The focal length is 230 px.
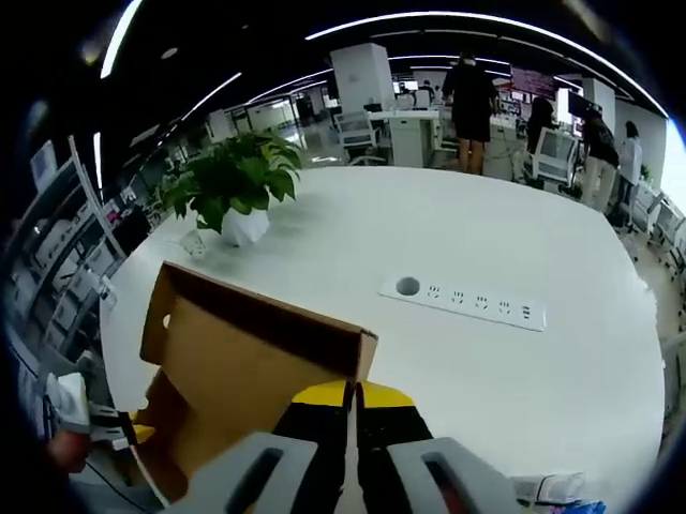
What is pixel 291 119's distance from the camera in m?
4.748

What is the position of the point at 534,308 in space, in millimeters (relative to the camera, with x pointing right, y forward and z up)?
(310, 293, -58)

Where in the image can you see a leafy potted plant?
[235,187]

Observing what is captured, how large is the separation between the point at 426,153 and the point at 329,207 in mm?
2672

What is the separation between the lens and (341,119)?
2.498 m

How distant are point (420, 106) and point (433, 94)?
598mm

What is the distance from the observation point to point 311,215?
630 mm

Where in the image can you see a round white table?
(536,375)

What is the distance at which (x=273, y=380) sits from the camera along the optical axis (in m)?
0.159

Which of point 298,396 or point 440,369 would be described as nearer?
point 298,396

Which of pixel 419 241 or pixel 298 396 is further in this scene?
pixel 419 241

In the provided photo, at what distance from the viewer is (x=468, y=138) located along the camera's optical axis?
1.910 metres

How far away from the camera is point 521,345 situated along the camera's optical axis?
25.9 cm

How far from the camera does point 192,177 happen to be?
14.11 inches

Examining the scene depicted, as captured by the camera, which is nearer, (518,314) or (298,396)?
(298,396)

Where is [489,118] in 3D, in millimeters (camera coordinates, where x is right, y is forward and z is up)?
(1467, 1662, 1686)

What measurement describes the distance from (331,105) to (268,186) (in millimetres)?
5571

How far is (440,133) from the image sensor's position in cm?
235.8

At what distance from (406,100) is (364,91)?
96.1 cm
